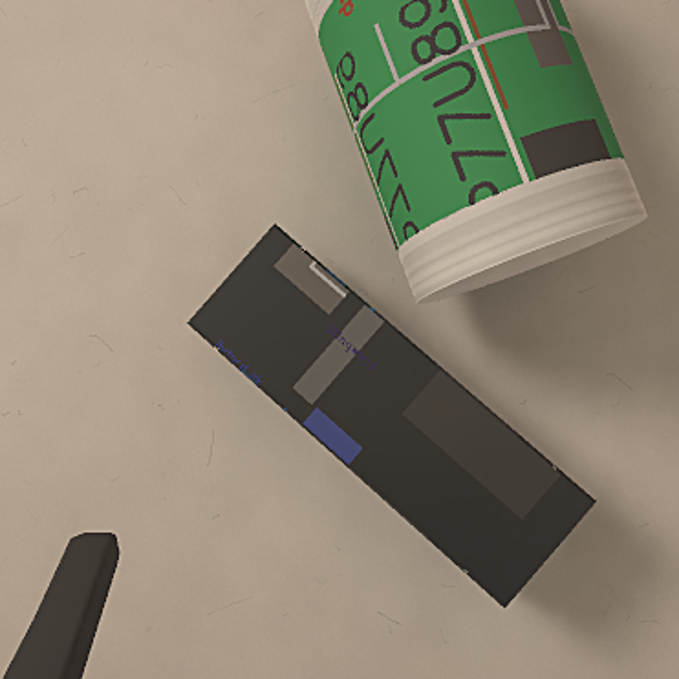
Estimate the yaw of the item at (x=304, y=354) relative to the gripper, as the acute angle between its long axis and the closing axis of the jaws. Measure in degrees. 40
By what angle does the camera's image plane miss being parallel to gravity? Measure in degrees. 86
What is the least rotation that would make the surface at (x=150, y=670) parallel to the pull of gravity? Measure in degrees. 90
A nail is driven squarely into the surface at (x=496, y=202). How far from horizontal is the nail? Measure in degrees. 74
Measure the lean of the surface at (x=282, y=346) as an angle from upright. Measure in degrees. 90
